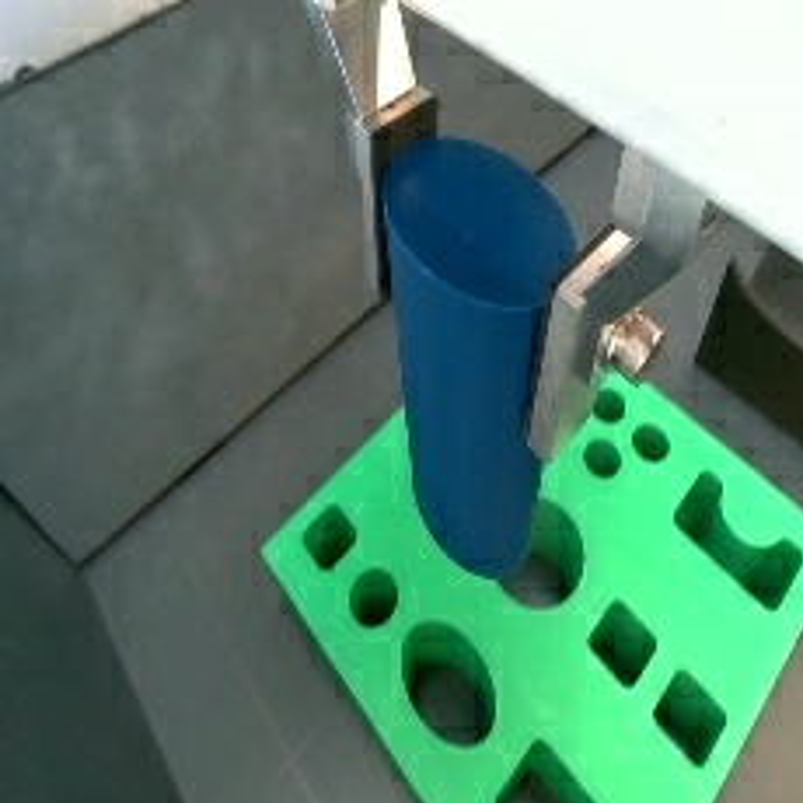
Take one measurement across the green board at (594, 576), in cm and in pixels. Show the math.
Real size ≈ 23.0 cm
Edge pixels: (408, 779), (718, 443)
Size in the image = √((718 − 408)² + (779 − 443)²) = 457 px
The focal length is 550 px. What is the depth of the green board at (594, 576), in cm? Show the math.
Distance = focal length × real size / size in the image = 550 × 23.0 / 457 = 27.7 cm
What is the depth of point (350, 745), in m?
0.312
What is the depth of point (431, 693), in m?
0.321
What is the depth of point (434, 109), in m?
0.149
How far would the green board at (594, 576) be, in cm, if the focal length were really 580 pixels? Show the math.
Distance = focal length × real size / size in the image = 580 × 23.0 / 457 = 29.2 cm
